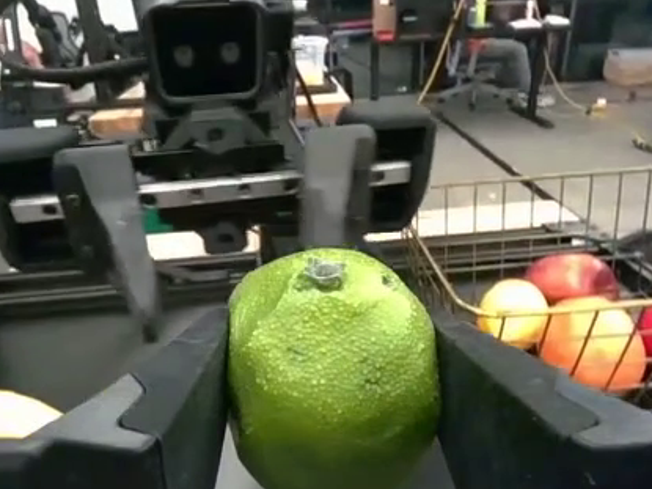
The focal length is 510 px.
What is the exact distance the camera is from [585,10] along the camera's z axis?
4577 millimetres

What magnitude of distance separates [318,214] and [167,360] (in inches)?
4.18

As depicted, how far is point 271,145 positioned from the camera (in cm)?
21.5

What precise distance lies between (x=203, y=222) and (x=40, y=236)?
70 mm

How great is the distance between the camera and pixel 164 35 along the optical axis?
0.626ft

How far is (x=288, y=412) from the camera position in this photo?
7.7 centimetres

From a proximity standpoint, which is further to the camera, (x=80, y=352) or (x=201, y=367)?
(x=80, y=352)

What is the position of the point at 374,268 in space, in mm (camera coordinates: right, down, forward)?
(8, 4, 91)

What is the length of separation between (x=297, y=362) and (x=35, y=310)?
0.553 meters

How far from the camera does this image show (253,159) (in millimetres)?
216

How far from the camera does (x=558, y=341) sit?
0.392 metres

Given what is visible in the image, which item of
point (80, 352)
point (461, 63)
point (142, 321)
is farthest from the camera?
point (461, 63)

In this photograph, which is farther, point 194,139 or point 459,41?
point 459,41

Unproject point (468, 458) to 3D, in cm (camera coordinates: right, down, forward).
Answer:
(2.3, 3.5, 8.5)

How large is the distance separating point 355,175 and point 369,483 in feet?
0.437

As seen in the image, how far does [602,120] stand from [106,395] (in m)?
4.723

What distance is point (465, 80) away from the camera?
14.620 ft

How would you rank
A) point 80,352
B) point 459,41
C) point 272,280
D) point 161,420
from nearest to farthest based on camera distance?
point 161,420 → point 272,280 → point 80,352 → point 459,41

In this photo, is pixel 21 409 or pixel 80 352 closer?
pixel 21 409

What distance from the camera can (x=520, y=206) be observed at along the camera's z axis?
2.412 ft

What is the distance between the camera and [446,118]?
171.94 inches

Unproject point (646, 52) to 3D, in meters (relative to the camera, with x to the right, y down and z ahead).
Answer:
(2.711, -1.628, 4.515)
